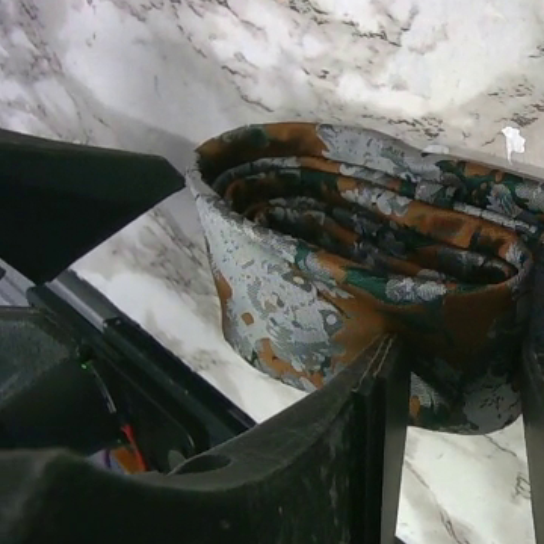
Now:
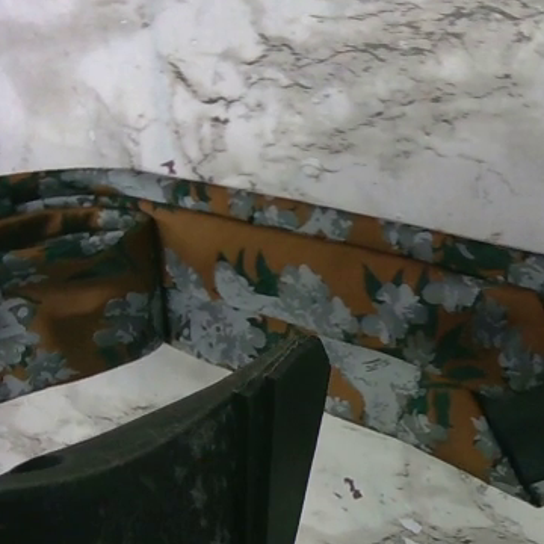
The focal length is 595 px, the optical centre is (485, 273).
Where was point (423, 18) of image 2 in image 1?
out of view
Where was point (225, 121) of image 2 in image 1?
out of view
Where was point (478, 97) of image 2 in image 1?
out of view
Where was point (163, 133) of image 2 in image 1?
out of view
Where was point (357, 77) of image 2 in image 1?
out of view
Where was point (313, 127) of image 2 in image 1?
out of view
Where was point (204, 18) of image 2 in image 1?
out of view
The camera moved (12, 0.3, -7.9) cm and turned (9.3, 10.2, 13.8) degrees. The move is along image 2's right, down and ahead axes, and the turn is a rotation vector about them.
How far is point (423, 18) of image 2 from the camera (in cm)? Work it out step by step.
In image 1: out of view, so can't triangulate
Depth ≈ 16.4 cm
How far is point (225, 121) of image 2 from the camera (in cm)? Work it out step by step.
In image 1: out of view, so can't triangulate
Depth ≈ 19.8 cm
